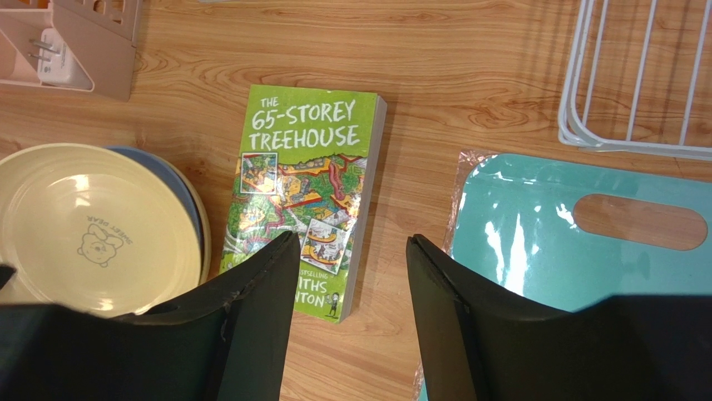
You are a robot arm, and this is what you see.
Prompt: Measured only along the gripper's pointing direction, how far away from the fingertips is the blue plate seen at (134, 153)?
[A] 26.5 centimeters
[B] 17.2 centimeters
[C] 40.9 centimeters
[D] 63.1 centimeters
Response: B

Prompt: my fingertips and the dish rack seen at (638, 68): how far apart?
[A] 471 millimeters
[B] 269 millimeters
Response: B

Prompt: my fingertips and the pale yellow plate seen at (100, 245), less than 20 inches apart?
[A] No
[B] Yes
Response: B

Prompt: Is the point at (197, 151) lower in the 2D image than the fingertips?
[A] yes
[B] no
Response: B

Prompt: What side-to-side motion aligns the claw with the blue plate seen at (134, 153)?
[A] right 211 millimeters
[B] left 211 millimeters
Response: B

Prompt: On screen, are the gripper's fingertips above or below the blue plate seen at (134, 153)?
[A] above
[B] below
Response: B

